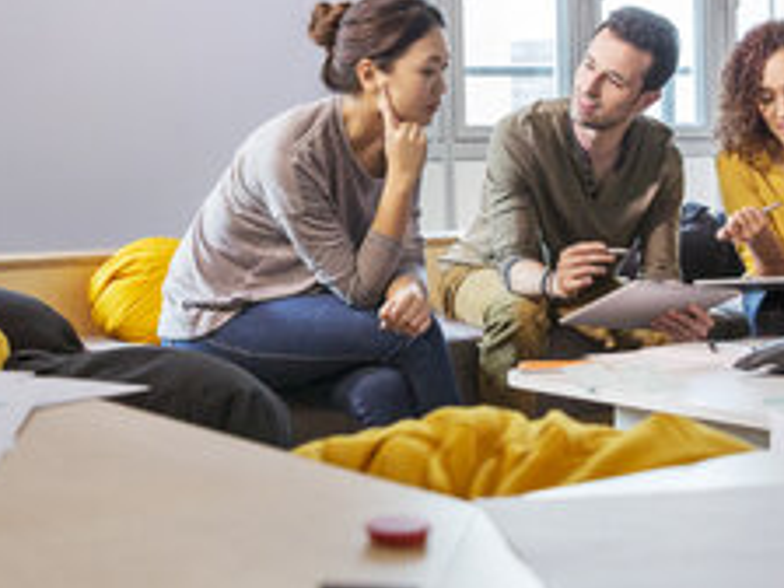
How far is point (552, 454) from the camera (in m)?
0.928
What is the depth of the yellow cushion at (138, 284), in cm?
296.3
